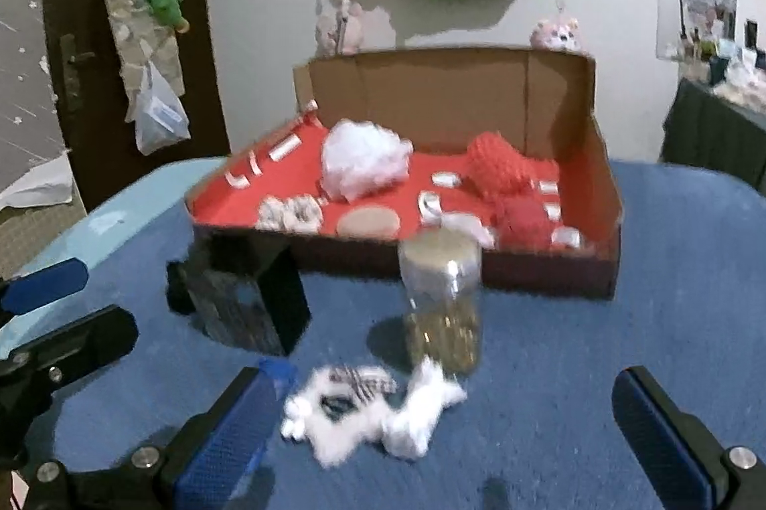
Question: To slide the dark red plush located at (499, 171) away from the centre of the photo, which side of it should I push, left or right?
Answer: left

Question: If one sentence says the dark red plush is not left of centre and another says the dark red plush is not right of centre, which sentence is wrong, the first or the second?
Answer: the second

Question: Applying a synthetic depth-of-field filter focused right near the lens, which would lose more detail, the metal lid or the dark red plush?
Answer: the dark red plush

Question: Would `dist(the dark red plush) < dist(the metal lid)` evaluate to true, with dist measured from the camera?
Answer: no

